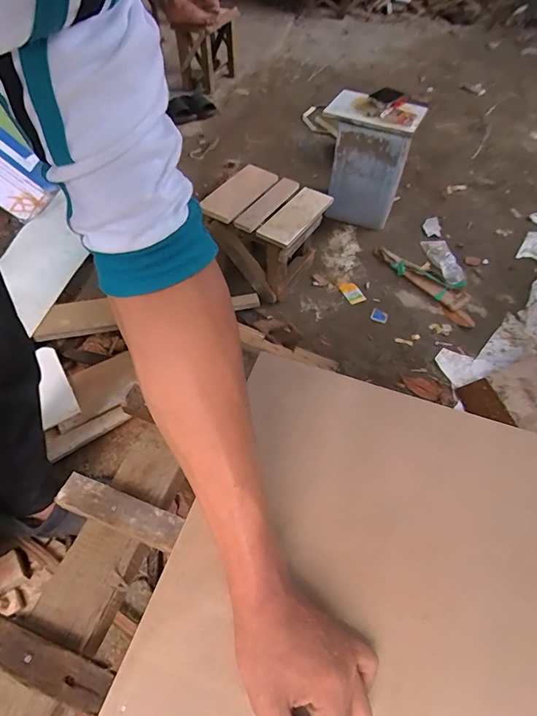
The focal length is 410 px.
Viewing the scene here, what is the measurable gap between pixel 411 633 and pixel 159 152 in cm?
41.0

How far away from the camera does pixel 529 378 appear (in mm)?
1092

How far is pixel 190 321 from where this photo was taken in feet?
0.86

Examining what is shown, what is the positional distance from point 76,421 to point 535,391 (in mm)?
1153

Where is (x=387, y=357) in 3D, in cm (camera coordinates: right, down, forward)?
(36.6, -0.1, 127.3)

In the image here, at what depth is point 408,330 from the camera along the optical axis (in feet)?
4.33

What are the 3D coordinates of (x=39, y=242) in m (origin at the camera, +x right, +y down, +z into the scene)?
(-0.773, -0.391, 1.401)

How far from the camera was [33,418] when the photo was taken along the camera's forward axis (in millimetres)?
727

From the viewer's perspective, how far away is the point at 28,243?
1.41 m

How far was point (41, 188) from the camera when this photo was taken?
157.2 centimetres

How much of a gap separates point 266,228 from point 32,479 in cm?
80.9

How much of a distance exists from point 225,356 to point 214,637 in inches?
9.69

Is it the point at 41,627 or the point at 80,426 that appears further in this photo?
the point at 80,426

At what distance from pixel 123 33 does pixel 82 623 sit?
17.17 inches

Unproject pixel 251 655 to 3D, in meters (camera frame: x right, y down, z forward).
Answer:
(-0.012, 0.205, 0.285)

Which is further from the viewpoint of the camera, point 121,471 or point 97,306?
point 97,306

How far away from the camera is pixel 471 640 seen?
350 mm

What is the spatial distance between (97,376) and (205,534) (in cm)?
79.4

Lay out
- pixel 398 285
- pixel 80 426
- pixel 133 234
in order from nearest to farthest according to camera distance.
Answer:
pixel 133 234
pixel 80 426
pixel 398 285

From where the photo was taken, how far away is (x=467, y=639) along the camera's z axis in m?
0.35

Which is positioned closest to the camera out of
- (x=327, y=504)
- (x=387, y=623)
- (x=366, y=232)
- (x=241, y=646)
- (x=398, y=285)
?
(x=241, y=646)

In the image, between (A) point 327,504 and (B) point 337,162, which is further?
(B) point 337,162

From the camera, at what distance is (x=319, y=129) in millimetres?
1962
